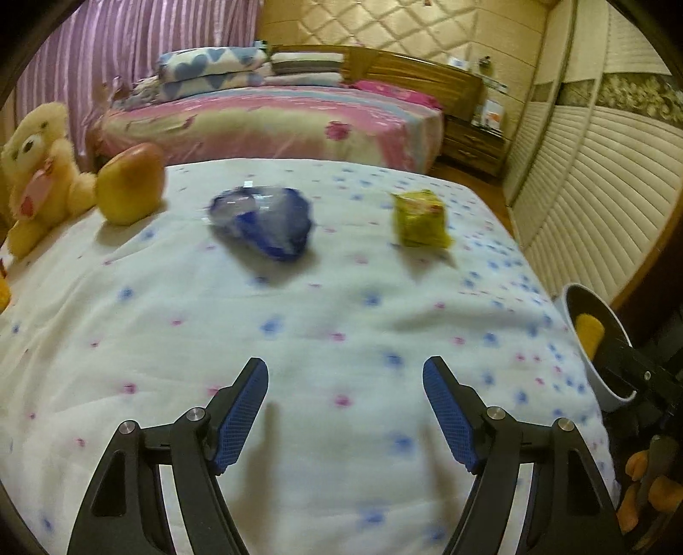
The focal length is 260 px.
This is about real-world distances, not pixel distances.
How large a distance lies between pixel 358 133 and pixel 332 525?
2.351 ft

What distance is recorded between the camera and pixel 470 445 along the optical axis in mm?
67

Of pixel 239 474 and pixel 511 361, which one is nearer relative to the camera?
pixel 239 474

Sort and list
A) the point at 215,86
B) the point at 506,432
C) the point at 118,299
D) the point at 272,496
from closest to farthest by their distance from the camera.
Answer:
the point at 506,432
the point at 272,496
the point at 118,299
the point at 215,86

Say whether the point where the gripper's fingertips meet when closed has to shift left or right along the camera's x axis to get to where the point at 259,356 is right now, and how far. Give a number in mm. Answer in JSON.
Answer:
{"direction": "left", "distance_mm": 52}

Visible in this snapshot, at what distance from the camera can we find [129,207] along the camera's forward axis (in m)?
0.212

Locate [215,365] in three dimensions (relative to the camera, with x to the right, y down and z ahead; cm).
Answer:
(-8.0, 4.4, 15.0)

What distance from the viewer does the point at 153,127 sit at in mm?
793

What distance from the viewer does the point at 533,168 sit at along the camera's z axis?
1415 mm

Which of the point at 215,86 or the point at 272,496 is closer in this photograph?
the point at 272,496

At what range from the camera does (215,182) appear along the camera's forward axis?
30.8 centimetres

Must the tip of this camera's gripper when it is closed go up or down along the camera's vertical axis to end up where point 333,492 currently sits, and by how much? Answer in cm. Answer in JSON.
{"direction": "down", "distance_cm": 6.7}

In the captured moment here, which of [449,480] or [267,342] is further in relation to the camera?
[267,342]

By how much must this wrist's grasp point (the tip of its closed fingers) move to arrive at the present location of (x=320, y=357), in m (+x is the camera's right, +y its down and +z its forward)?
(-0.015, 0.004, 0.035)

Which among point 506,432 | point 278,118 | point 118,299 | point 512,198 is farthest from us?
point 512,198

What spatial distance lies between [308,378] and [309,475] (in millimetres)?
58

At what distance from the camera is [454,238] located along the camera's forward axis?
10.93 inches

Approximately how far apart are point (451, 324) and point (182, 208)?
30.2 cm

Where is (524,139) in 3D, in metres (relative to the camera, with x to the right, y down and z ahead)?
(1.535, -1.320, 1.639)

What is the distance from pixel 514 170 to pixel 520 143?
314mm

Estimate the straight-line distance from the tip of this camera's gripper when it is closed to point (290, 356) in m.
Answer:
0.046

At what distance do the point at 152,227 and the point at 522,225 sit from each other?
5.835 feet

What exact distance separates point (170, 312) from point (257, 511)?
0.476 ft

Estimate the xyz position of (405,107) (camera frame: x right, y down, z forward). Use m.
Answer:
(0.322, -0.983, 1.151)

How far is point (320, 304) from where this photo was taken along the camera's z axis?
0.194 meters

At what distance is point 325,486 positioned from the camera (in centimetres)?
11.3

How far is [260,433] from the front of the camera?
0.128 meters
